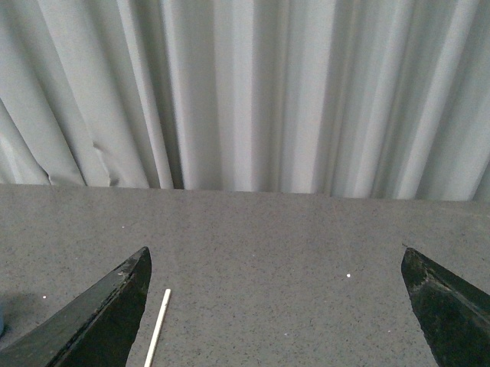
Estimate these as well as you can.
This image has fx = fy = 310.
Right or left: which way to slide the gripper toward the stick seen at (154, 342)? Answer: Left
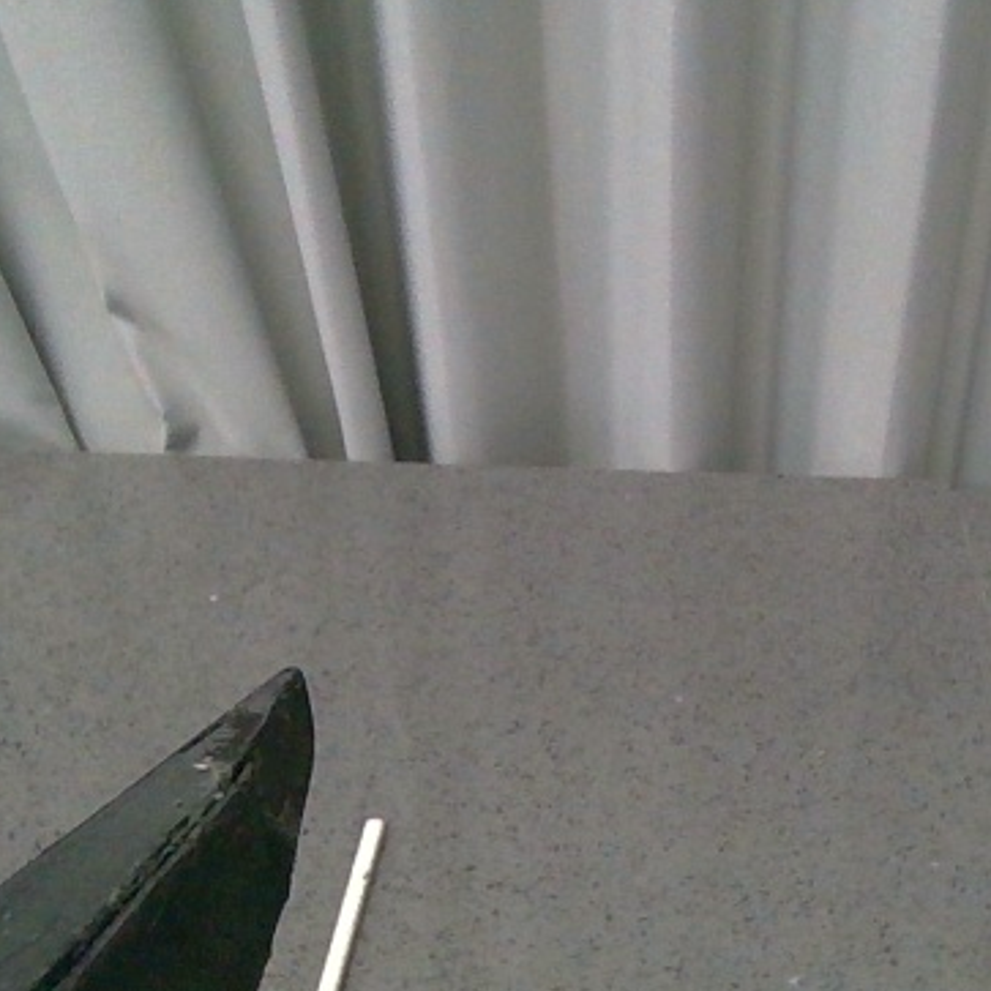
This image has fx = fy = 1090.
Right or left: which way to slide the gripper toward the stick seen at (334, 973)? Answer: Left
